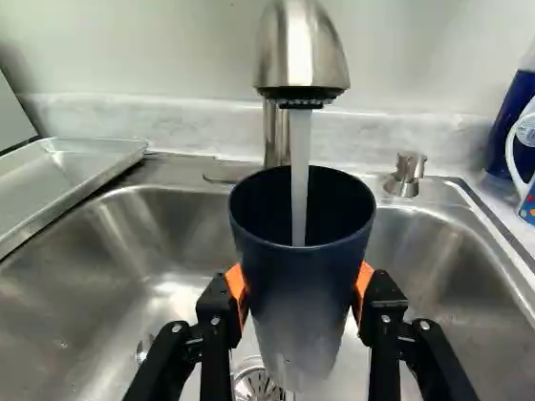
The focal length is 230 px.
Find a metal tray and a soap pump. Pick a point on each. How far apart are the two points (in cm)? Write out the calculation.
Metal tray: pixel (61, 179), depth ≈ 36.1 cm
Soap pump: pixel (404, 174), depth ≈ 34.0 cm
Offset across the image ≈ 54.2 cm
Depth offset = 36.1 - 34.0 = 2.1 cm
Straight-line distance = sqrt(offset across the image^2 + depth offset^2) = sqrt(54.2^2 + 2.1^2) = 54.2 cm
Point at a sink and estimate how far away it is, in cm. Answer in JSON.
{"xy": [109, 299], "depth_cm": 34.5}
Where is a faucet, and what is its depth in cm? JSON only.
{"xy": [301, 54], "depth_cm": 10.5}
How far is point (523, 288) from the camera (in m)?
0.228
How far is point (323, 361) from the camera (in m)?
0.156
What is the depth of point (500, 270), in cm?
24.9
